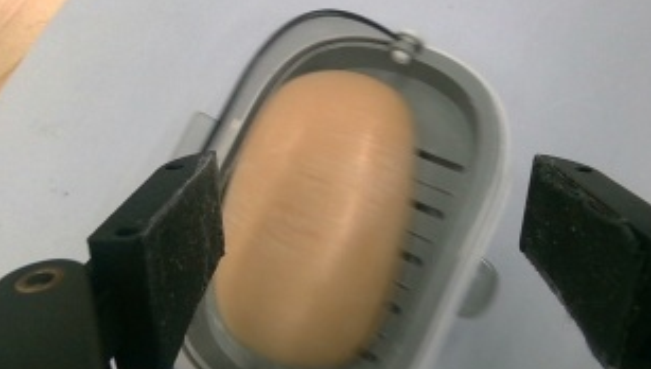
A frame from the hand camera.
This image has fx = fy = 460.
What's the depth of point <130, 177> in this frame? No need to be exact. 8 in
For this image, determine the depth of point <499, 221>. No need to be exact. 7 in
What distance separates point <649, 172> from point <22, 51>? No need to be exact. 12 in
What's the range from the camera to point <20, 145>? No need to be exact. 8 in
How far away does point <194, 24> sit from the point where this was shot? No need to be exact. 8 in
